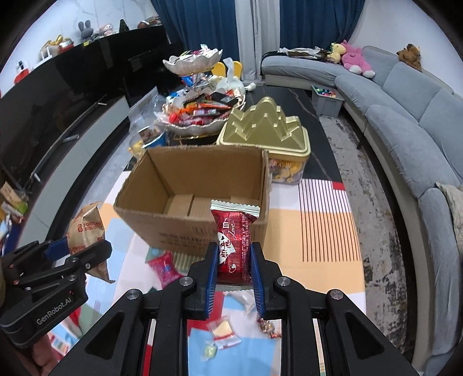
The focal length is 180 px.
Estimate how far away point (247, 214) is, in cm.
12.4
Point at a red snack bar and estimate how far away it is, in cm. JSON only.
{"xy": [234, 243], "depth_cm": 11.3}
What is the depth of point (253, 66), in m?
1.966
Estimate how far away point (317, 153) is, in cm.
49.9
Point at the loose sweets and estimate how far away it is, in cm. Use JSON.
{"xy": [223, 335], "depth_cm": 23.8}
